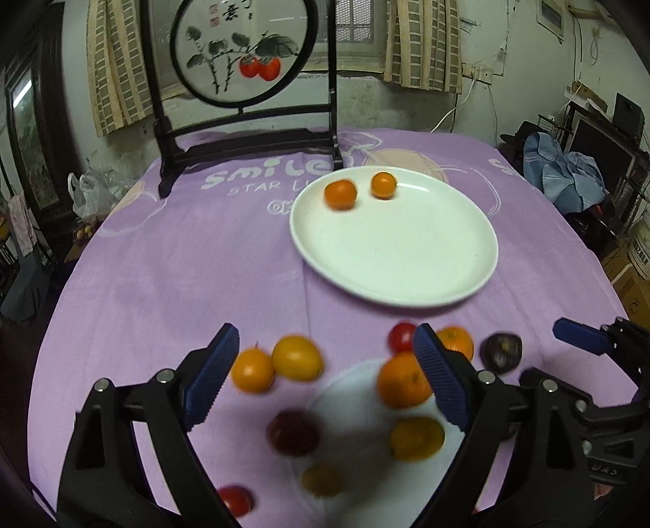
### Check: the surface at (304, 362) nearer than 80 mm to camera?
no

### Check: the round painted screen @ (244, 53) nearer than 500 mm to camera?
yes

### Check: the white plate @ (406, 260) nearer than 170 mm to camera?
no

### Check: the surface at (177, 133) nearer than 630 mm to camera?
yes

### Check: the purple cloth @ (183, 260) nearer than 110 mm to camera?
no

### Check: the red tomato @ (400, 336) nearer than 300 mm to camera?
yes

